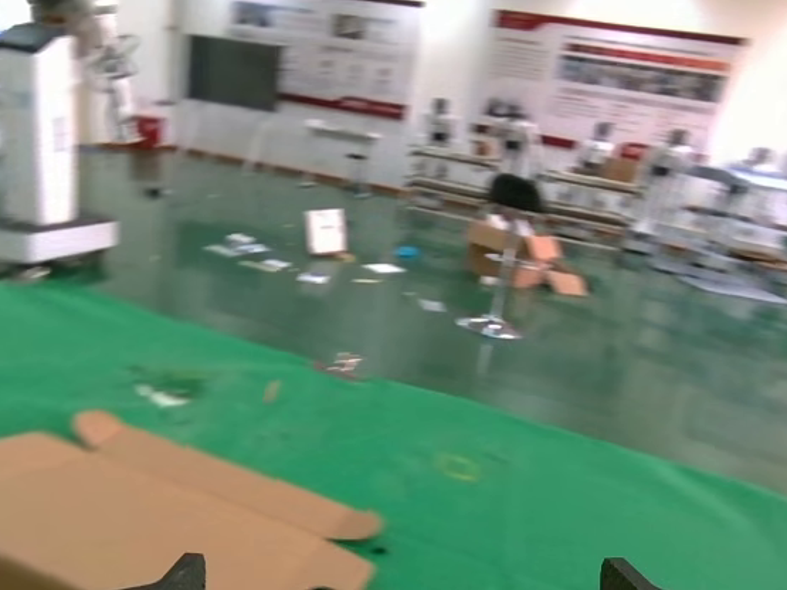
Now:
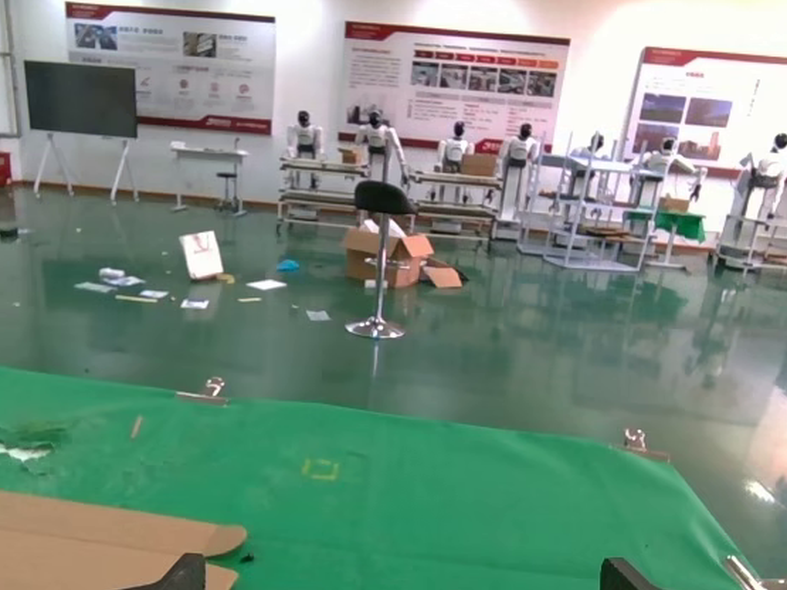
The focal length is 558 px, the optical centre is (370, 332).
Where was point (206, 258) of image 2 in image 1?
[331, 235]
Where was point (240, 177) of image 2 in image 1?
[368, 160]
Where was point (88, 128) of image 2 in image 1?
[233, 100]
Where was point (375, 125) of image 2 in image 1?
[512, 119]
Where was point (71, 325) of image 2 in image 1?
[197, 284]
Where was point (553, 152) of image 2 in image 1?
[706, 162]
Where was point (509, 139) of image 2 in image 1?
[657, 145]
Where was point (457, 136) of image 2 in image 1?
[598, 137]
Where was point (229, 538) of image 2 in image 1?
[363, 524]
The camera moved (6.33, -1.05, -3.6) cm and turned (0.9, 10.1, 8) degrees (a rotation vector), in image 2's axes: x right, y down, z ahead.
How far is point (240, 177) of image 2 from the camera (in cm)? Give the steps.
Match in image 1: (368, 160)
Lens distortion: small
With the camera's turn undone = (368, 160) rotated by (-0.9, -10.1, -8) degrees = (245, 175)
Disparity in x = 245 − 240 = 5 px, too small to triangulate
Estimated depth ≈ 503.3 cm
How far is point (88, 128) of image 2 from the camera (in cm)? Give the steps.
Match in image 1: (233, 100)
Lens distortion: small
With the camera's turn undone = (233, 100) rotated by (-0.9, -10.1, -8) degrees = (91, 125)
Disparity in x = 91 − 88 = 3 px, too small to triangulate
Estimated depth ≈ 491.7 cm
